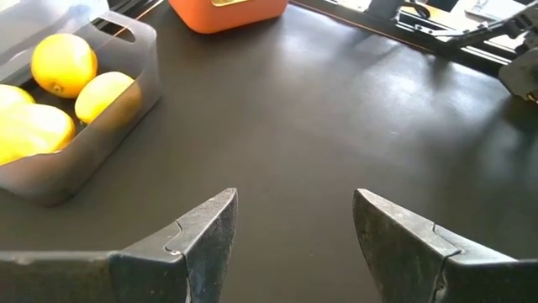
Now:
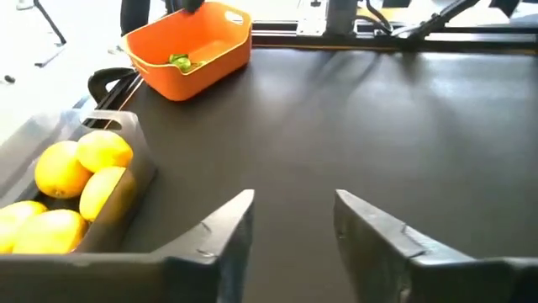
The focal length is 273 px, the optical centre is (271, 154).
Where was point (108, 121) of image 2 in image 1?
[121, 28]
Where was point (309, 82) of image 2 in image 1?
[337, 56]
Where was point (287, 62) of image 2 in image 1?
[319, 29]
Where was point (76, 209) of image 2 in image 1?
[68, 110]
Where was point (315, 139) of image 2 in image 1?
[329, 114]
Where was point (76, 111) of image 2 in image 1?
[88, 5]
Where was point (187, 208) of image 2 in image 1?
[185, 144]
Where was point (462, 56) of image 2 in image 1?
[490, 78]
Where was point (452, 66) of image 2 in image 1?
[479, 84]
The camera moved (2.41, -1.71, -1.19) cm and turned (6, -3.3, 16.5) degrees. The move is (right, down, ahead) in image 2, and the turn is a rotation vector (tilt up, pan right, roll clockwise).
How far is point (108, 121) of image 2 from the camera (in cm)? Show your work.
Same point in image 1: (121, 28)
Lens distortion: small
Without the rotation = (121, 28) rotated by (-6, 3.3, -16.5) degrees = (122, 106)
Parallax in y = 106 - 121 = -15 px
Pixels from centre = 106 - 154 = -48 px
Depth = (focal length * move down - pixels from centre * move ahead) / parallax = (273 * (-1.71) - (-48) * (-1.19)) / (-15) = (-466.83 - 57.12) / (-15) = -523.95 / (-15) = 34.9 cm
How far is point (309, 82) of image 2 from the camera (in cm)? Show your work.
Same point in image 1: (337, 56)
Lens distortion: small
Without the rotation = (337, 56) rotated by (-6, 3.3, -16.5) degrees = (325, 69)
Parallax in x = 325 - 309 = 16 px
Pixels from centre = 325 - 271 = 54 px
Depth = (focal length * move right - pixels from centre * move ahead) / parallax = (273 * 2.41 - 54 * (-1.19)) / 16 = (657.93 - (-64.26)) / 16 = 722.19 / 16 = 45.1 cm
